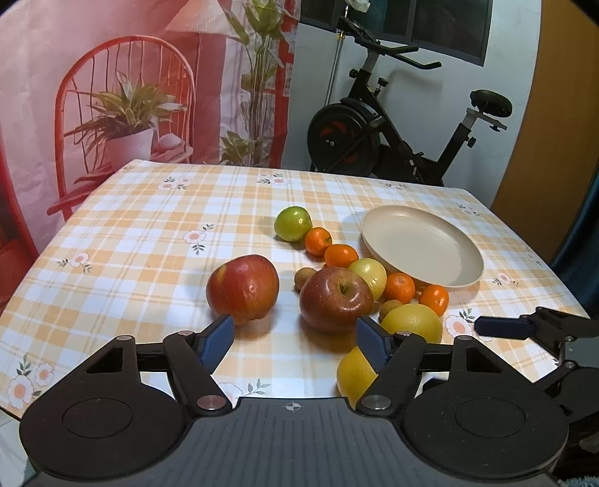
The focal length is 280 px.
What is the distance between the camera and the red apple located at (243, 288)? No need to be exact.
0.23 meters
Need the farther of the darker apple located at (334, 299) and the spot at (383, 103) from the camera.
the spot at (383, 103)
Can you tell me which is farther away, the empty beige plate located at (420, 245) or the pink printed backdrop located at (131, 93)?
the pink printed backdrop
If I drew a straight line from the checked tablecloth located at (149, 239) to the spot at (527, 315), how long would it be? No need to be exact.
0.43 meters
Along the camera's optical axis, how much farther is the spot at (422, 168) than the checked tablecloth located at (149, 239)? No need to be exact.
0.86 meters
What is the true 3D distance from the red apple located at (243, 288) to the green apple located at (293, 223)? No need to be exact.
0.14 meters
